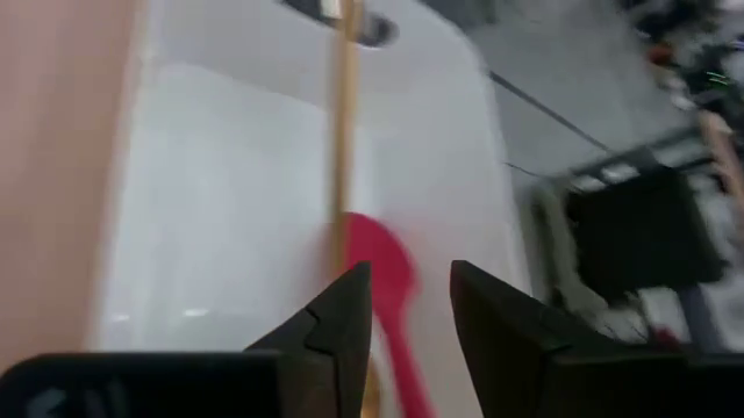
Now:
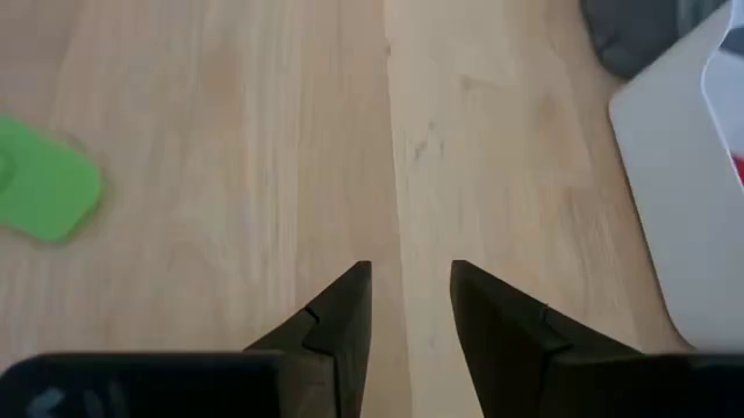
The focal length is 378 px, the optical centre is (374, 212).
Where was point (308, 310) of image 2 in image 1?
on the gripper
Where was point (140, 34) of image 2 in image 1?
out of view
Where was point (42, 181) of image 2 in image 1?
out of view
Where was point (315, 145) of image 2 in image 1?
out of view
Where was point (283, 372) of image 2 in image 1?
on the gripper
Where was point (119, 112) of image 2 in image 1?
out of view
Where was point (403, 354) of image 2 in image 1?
out of view
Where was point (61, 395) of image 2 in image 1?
on the gripper
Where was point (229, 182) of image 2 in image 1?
out of view
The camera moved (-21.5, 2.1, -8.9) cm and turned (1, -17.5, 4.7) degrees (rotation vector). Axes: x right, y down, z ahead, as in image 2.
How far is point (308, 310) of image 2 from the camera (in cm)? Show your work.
Same point in image 1: it moves with the camera, so can't triangulate
Estimated depth: about 7.3 cm
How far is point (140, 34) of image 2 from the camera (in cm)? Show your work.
Same point in image 1: out of view, so can't triangulate
Estimated depth: about 16.1 cm
